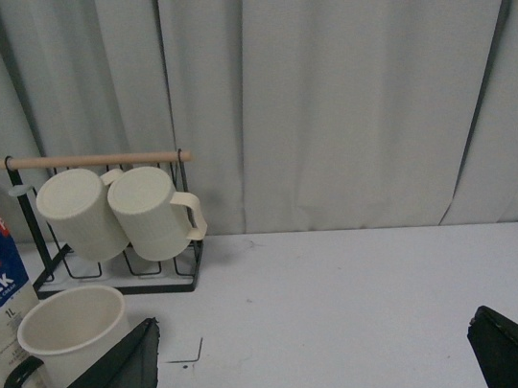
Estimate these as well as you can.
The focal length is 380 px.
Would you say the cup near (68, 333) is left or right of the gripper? left
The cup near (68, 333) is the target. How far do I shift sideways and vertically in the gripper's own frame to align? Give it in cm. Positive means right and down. [-22.2, 22.5]
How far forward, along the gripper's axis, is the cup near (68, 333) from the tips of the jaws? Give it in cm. 22.1
